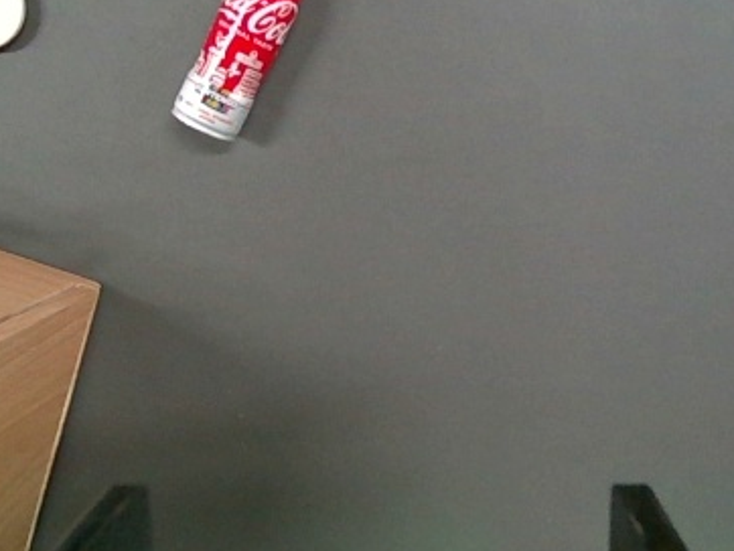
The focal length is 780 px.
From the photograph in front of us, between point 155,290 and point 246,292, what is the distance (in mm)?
75

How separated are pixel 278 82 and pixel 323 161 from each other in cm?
7.1

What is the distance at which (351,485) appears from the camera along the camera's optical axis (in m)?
0.674

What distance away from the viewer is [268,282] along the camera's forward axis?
0.644 m

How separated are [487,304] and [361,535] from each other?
0.229 m

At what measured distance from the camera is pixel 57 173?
640 millimetres

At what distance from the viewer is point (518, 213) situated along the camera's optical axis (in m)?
0.614

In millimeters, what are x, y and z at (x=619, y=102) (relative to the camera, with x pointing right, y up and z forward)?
(196, 135, 589)

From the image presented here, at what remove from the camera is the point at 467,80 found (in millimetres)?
596

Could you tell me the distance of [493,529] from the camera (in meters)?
0.672

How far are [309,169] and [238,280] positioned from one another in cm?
10.9

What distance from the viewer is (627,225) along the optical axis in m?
0.609

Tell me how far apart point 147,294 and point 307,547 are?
10.11 inches

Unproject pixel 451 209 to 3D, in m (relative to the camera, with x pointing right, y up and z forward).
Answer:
(0.067, 0.053, 0.618)

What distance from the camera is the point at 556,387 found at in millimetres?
641

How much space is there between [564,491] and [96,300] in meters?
0.420

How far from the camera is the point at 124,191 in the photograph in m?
0.638

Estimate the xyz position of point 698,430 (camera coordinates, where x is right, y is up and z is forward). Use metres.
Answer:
(0.276, -0.129, 0.639)
